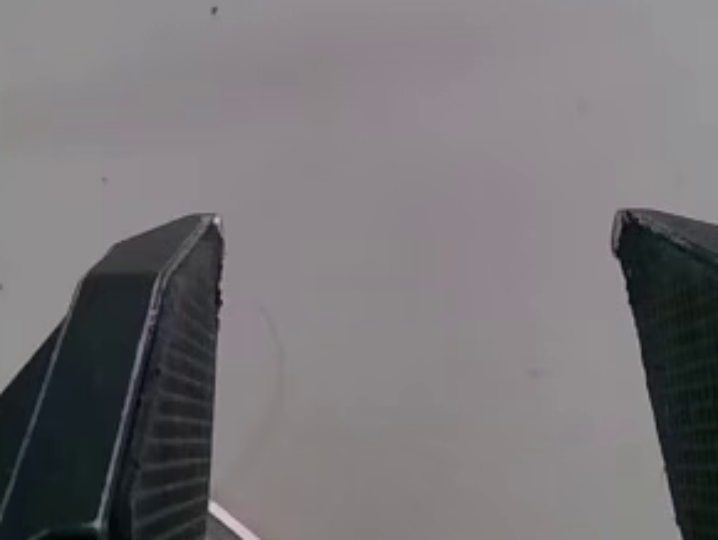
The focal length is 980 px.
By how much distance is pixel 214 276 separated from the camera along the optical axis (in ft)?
0.334

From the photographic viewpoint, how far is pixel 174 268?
0.263ft

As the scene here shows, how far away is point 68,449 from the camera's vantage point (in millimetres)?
63

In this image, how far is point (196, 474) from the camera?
0.272 feet

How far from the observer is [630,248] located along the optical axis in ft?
0.351

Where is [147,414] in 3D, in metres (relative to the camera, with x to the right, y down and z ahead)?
(-0.015, 0.010, 0.068)

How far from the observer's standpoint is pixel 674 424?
0.092 metres

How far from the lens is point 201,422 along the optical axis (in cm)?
8.5

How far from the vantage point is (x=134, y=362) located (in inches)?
2.73

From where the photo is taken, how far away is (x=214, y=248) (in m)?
0.102
